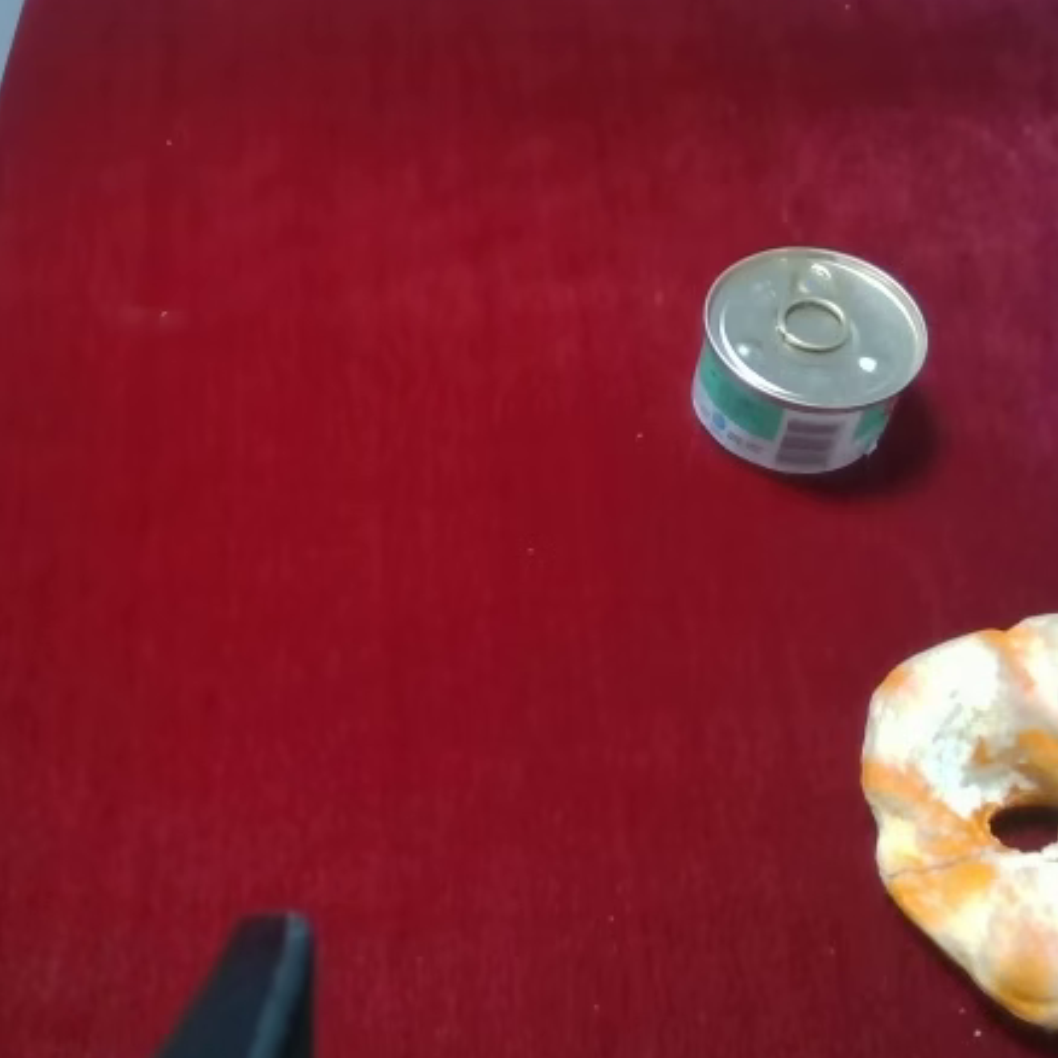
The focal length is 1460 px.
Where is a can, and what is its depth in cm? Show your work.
Position in the image: (812, 358)
Edges: (749, 462), (852, 257)
Span in pixels = sqrt((852 - 749)^2 + (462 - 257)^2) = 229 px
Real span ≈ 7.1 cm
Distance from the camera = focal length * real span / span in pixels = 1460 * 7.1 / 229 = 45.3 cm
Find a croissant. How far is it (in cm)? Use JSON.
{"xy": [1015, 810], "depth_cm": 38.0}
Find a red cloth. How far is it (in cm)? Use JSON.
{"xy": [317, 556], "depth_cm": 43.3}
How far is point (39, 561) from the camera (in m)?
0.432
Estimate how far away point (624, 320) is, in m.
0.490
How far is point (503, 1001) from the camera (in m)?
0.356
